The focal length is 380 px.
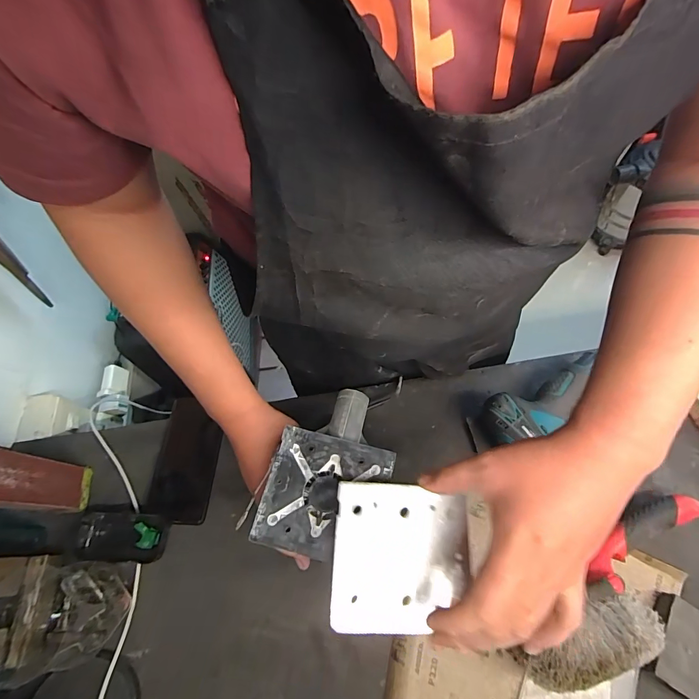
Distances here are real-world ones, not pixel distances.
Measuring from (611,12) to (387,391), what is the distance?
0.459 metres

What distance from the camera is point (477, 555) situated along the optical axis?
31.6 centimetres

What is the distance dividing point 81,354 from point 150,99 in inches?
25.68

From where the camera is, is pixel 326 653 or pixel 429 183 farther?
pixel 326 653

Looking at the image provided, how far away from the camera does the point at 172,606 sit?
439 millimetres

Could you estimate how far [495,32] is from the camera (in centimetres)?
16.5

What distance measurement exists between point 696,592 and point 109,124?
0.681 meters

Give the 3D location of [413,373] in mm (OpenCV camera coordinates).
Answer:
(94, 36, 563)

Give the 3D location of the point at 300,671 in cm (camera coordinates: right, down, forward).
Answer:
(-5.2, 34.6, 40.6)

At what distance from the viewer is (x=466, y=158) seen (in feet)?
0.497

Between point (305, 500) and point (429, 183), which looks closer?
point (429, 183)

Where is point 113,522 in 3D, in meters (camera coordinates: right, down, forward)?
(-0.294, 0.216, 0.472)

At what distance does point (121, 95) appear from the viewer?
175 millimetres

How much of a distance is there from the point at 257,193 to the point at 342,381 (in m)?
0.392

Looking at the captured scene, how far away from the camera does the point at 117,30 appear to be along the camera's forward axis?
0.502 feet

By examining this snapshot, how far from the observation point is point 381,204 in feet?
0.718

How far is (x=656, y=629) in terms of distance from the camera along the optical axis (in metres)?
0.349

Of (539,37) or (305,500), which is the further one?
(305,500)

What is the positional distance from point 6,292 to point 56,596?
0.412m

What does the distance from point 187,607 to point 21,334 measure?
0.453 metres

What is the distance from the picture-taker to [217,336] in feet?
1.305

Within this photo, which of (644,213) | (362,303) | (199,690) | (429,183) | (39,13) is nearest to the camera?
(39,13)

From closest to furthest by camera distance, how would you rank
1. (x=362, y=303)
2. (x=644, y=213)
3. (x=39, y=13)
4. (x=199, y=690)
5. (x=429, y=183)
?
(x=39, y=13) → (x=429, y=183) → (x=362, y=303) → (x=644, y=213) → (x=199, y=690)
